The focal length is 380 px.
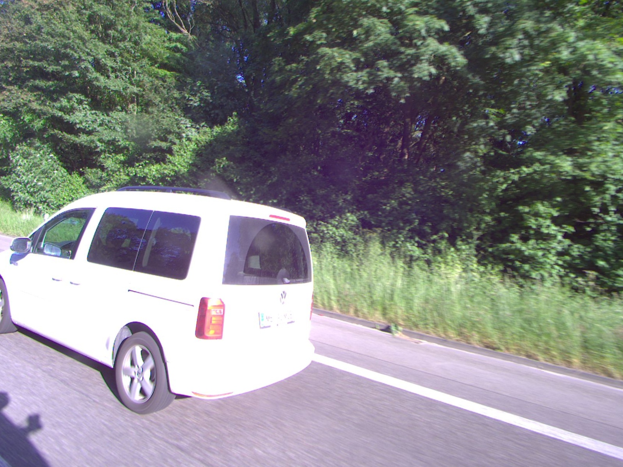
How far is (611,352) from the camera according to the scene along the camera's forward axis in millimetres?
6135

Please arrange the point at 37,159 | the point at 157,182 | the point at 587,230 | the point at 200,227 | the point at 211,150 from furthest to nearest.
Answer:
the point at 37,159
the point at 157,182
the point at 211,150
the point at 587,230
the point at 200,227

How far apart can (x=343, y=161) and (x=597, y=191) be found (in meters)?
7.91

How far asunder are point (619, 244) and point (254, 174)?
11.9 m

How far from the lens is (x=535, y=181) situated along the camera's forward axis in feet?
33.3

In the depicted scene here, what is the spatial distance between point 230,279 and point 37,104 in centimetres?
2294

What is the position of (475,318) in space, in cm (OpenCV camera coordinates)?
(317, 159, 744)

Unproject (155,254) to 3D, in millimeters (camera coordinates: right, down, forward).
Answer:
(-1293, 166, 3172)

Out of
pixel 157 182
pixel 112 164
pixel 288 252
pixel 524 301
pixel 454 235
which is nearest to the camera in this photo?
pixel 288 252

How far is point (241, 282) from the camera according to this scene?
2688mm

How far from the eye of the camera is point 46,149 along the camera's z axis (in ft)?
70.4

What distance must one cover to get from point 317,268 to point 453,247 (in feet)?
34.0

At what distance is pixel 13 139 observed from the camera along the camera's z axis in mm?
21972

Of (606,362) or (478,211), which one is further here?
(478,211)

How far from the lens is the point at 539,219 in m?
9.83

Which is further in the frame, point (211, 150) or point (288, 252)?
point (211, 150)

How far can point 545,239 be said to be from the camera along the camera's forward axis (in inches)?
431

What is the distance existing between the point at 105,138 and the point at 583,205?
68.0ft

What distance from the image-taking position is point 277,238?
8.38 feet

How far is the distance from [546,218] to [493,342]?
4.44 metres

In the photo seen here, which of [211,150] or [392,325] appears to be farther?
[211,150]

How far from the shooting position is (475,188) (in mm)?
10891

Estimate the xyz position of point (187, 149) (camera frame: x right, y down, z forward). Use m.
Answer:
(-5.32, -3.45, 16.49)
